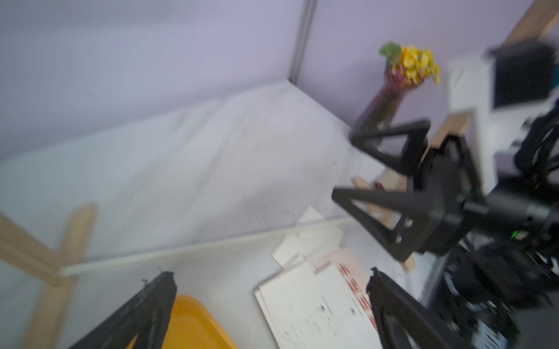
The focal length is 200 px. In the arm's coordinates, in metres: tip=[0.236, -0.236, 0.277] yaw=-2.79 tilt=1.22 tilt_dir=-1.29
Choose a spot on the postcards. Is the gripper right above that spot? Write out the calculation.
Postcards: pixel (311, 304)
Going straight down, the gripper lands at: (242, 336)
Error right in the picture ≈ 0.111 m
Error up in the picture ≈ 0.040 m
Picture right, in the arm's axes = (cos(yaw), sin(yaw)) = (cos(-2.79), sin(-2.79)) = (-0.939, -0.344)
Picture up, in the arm's axes = (-sin(yaw), cos(yaw)) = (0.344, -0.939)
Move = error right * picture right + error up * picture up = 0.111 * (-0.939, -0.344) + 0.040 * (0.344, -0.939) = (-0.090, -0.076) m
Target = tip + move = (0.236, -0.236) + (-0.090, -0.076) = (0.146, -0.312) m
Distance to move = sqrt((-0.090)^2 + (-0.076)^2) = 0.118 m
Lined up (within 0.02 m)? 0.118 >= 0.02, so no
